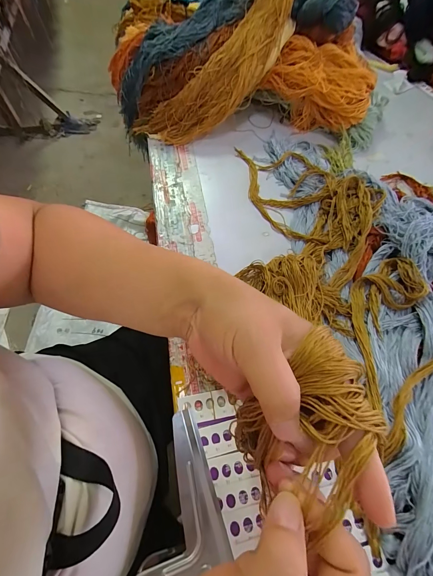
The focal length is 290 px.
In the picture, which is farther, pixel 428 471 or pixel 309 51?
pixel 309 51

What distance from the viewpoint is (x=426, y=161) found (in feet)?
1.85

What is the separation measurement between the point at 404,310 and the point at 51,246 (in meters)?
0.40

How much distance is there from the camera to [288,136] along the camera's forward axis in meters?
0.56

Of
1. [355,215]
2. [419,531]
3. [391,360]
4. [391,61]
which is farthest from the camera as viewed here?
[391,61]

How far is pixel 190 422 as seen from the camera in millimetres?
329

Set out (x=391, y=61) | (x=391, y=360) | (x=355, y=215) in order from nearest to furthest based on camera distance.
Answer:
(x=391, y=360) → (x=355, y=215) → (x=391, y=61)

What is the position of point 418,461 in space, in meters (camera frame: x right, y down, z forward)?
(0.196, 0.168, 0.276)

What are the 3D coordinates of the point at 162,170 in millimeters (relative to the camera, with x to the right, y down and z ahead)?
(-96, -210, 509)

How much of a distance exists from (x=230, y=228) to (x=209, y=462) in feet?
1.05

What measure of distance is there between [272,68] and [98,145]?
1170mm

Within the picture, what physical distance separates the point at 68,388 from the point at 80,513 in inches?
4.74

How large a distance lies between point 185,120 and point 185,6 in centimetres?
32.8

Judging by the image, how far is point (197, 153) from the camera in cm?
53.1

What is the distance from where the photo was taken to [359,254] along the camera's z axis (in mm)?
410

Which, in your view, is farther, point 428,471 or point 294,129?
point 294,129

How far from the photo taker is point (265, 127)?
574 millimetres

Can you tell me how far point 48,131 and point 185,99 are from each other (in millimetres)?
1214

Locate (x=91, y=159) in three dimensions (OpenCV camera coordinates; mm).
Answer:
(-604, -620, 1373)

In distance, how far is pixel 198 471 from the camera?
308mm

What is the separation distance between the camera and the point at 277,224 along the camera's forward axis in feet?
1.51

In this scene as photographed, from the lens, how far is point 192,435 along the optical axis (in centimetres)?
32.3

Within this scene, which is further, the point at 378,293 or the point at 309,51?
the point at 309,51
